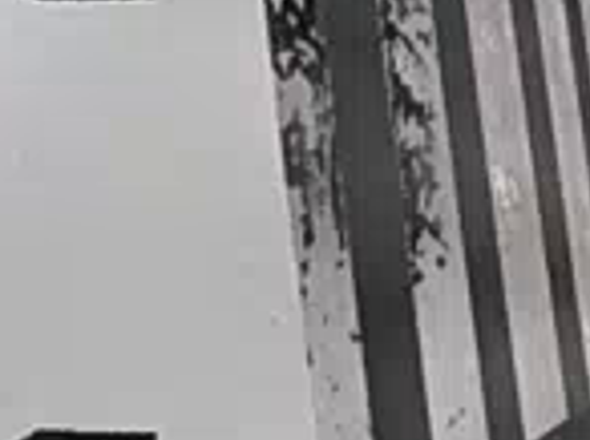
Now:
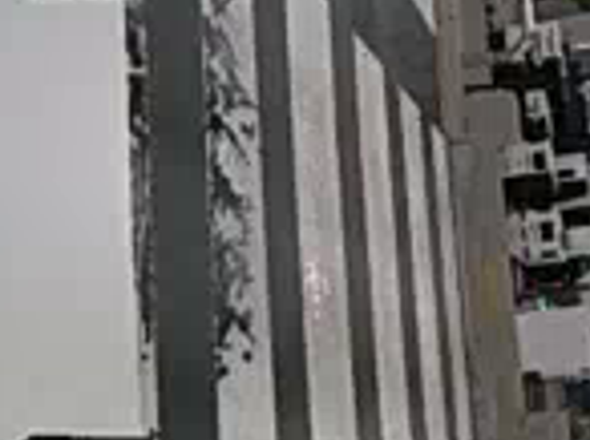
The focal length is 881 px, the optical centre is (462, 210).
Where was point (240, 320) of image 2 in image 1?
[431, 227]
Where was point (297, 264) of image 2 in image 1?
[483, 170]
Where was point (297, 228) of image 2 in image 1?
[481, 133]
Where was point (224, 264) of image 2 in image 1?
[411, 171]
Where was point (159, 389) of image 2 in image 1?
[357, 293]
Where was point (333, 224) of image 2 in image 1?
[517, 127]
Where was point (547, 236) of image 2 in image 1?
out of view
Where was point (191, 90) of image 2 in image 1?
out of view
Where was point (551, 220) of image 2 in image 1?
out of view
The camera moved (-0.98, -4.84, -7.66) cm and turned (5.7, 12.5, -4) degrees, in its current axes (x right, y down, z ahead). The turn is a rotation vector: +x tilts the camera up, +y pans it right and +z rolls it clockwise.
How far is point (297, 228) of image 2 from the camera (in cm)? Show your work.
Match in image 1: (481, 133)
Lens distortion: small
Without the rotation = (481, 133) rotated by (-5.7, -12.5, 4) degrees = (289, 215)
Shift in y = 215 − 228 = -13 px
Pixels from centre = 215 − 210 = 5 px
Depth = (focal length × move down − pixels from centre × move ahead) ÷ shift = (881 × (-4.84) − 5 × (-7.66)) ÷ (-13) = (-4264.04 − (-38.3)) ÷ (-13) = -4225.74 ÷ (-13) = 325.1 cm
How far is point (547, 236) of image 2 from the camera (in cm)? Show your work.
Match in image 1: out of view, so can't triangulate
Estimated depth ≈ 950.3 cm
